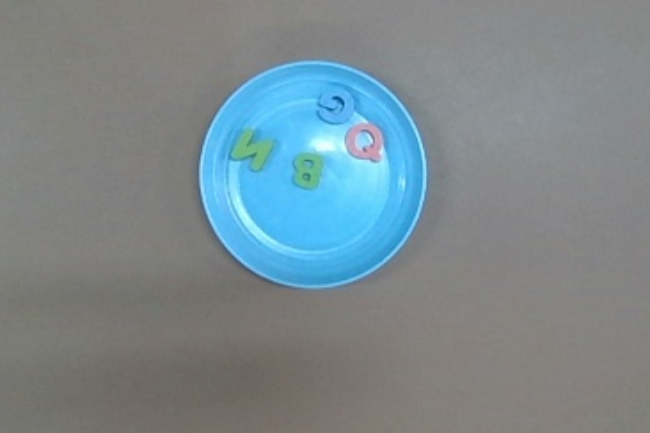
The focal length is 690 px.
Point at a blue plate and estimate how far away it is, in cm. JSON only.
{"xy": [311, 164], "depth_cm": 61.9}
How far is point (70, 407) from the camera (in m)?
0.64
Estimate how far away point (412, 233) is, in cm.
62.6
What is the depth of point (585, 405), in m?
0.64
